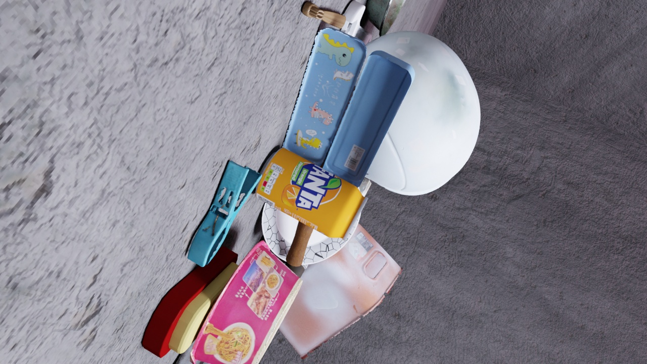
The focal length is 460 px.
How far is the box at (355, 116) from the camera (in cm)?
59.7
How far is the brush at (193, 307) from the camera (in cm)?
57.4
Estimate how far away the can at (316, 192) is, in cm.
63.5
